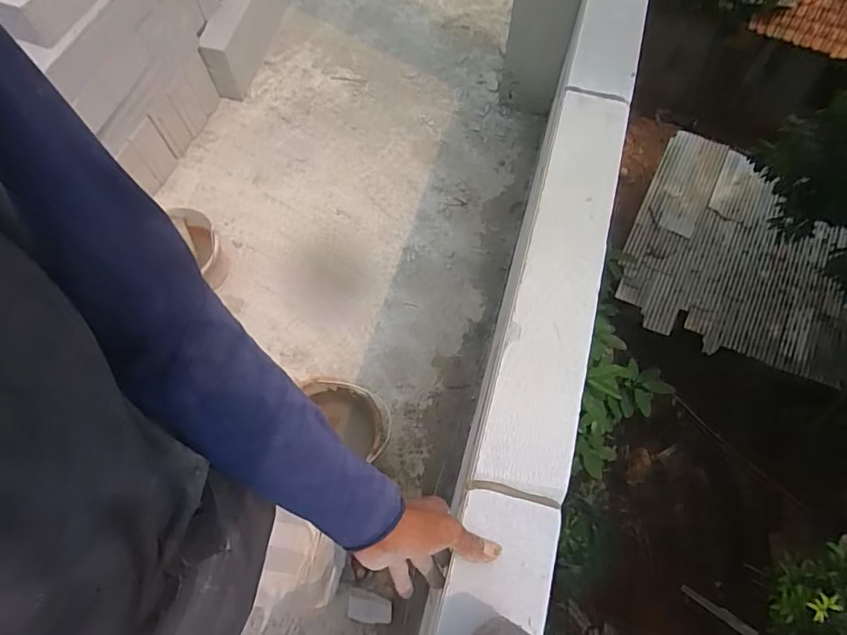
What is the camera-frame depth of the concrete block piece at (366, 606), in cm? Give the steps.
Edge pixels: (346, 606), (392, 606)
Real size across the view ≈ 10.8 cm
Size in the image = 392 − 346 = 46 px
Focal length ≈ 510 px
Depth = focal length × real size ÷ size in the image = 510 × 10.8 ÷ 46 = 119.7 cm
